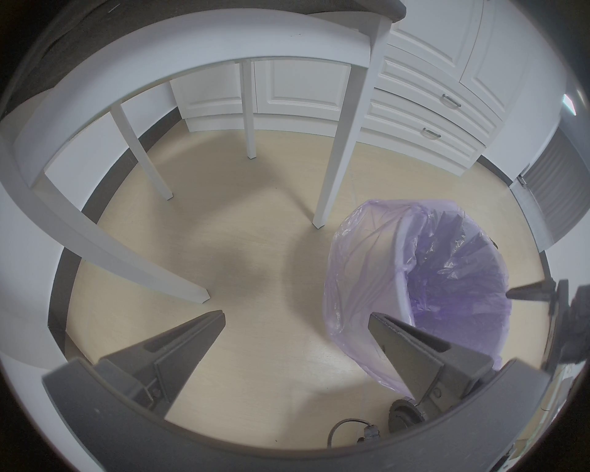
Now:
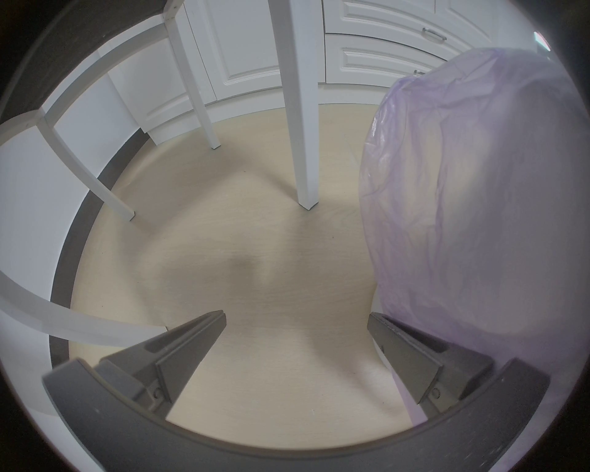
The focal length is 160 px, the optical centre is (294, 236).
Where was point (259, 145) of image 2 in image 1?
[288, 168]
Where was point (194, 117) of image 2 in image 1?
[233, 119]
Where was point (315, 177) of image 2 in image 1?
[327, 212]
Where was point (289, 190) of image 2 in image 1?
[307, 211]
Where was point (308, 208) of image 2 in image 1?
[318, 227]
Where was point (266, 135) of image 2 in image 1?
[294, 159]
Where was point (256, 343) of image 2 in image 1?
[274, 304]
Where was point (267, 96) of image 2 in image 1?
[300, 122]
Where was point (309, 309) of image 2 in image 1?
[309, 288]
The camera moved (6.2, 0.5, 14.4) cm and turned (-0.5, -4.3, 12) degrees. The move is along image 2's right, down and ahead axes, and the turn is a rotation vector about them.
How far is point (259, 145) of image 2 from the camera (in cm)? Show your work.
In image 1: (288, 168)
Lens distortion: too large to triangulate
Depth by eye ≈ 38.7 cm
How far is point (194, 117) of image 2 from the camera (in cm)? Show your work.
In image 1: (233, 119)
Lens distortion: too large to triangulate
Depth by eye ≈ 48.8 cm
